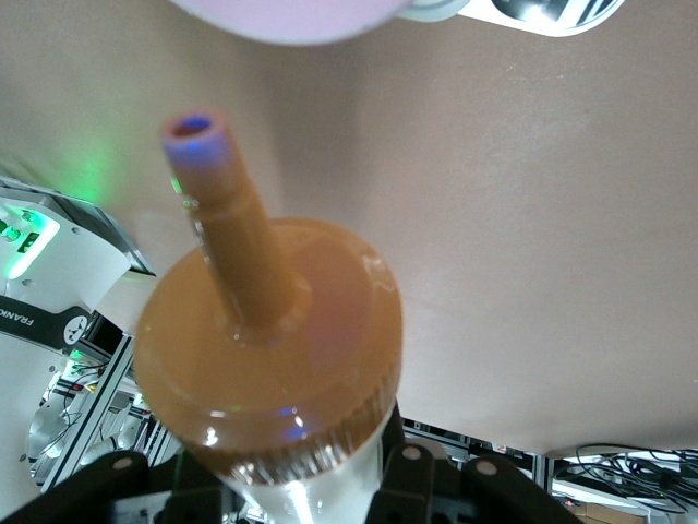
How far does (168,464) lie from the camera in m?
0.115

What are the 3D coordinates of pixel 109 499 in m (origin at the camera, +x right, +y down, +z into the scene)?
(-0.057, 0.056, 0.098)

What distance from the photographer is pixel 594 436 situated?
812 mm

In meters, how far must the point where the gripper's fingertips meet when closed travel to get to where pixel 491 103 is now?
0.183

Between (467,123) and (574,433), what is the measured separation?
817 millimetres

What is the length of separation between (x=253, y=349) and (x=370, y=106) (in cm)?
20.6

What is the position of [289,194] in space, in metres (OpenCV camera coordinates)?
(-0.053, -0.058, 0.358)

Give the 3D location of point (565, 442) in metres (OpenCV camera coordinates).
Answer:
(0.473, 0.396, 0.926)

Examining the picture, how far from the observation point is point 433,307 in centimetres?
48.1

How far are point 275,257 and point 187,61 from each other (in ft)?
0.767

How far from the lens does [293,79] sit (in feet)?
0.819

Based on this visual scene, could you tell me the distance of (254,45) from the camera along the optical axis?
9.29 inches

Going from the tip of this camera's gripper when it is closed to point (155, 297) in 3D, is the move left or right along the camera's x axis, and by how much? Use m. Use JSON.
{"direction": "left", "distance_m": 0.032}

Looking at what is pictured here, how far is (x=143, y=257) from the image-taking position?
1.910 ft

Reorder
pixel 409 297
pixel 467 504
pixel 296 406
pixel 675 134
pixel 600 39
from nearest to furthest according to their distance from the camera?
pixel 296 406, pixel 467 504, pixel 600 39, pixel 675 134, pixel 409 297

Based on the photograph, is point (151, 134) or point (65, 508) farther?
point (151, 134)

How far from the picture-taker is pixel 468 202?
306mm

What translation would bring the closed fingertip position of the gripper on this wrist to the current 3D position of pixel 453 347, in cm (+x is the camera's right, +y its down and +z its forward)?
(15.0, 5.5, 41.5)

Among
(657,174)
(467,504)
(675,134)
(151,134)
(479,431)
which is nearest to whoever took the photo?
(467,504)

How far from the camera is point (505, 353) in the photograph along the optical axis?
0.546 m

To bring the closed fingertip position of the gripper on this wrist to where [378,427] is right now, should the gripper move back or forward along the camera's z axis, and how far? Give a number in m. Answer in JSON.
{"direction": "back", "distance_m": 0.070}

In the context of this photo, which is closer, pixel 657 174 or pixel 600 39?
pixel 600 39

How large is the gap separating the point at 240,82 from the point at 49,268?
0.381m

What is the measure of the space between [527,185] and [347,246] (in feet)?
0.712

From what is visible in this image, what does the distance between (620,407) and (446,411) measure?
15.56 inches

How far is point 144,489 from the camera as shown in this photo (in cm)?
10.6
